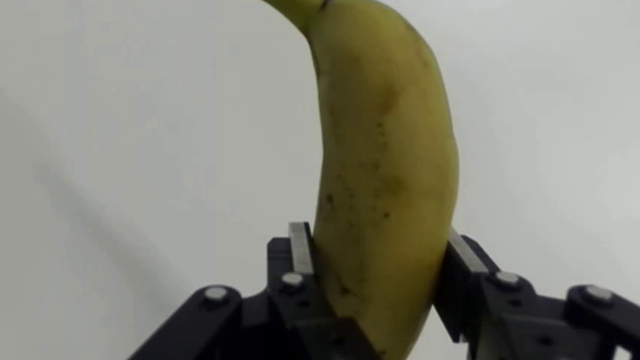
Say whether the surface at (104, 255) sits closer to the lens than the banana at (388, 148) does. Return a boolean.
false
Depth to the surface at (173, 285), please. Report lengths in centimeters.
27.9 cm
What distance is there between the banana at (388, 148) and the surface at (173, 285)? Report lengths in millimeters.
190 mm
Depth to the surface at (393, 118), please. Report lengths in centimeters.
13.3 cm
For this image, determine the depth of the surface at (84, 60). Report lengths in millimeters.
269 mm
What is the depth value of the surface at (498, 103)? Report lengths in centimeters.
31.8 cm
